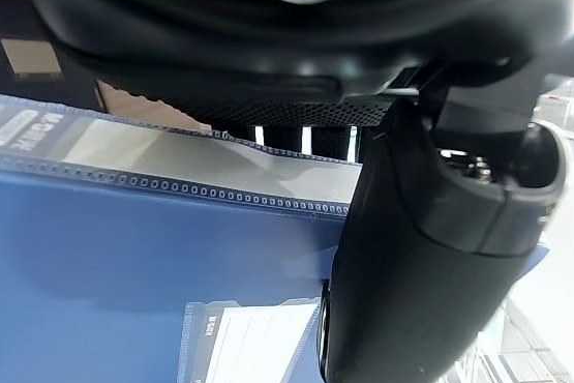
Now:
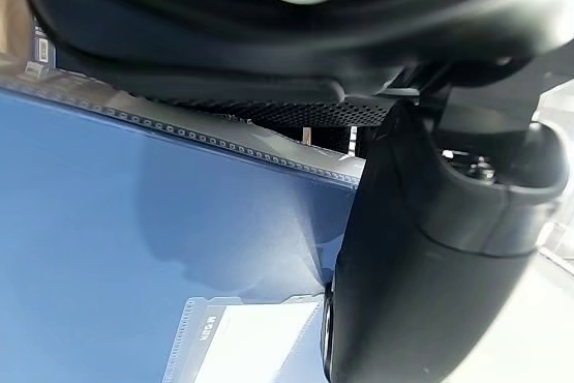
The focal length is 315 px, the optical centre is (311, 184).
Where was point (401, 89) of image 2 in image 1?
on the gripper
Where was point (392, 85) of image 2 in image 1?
on the gripper
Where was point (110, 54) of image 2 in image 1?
on the gripper
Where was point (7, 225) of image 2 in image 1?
out of view
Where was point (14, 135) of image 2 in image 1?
out of view
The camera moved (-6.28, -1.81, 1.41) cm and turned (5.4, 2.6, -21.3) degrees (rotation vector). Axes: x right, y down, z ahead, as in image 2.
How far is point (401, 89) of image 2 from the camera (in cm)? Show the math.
Same point in image 1: it moves with the camera, so can't triangulate
Estimated depth: about 6.7 cm
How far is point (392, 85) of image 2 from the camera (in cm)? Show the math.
Same point in image 1: it moves with the camera, so can't triangulate
Estimated depth: about 6.7 cm
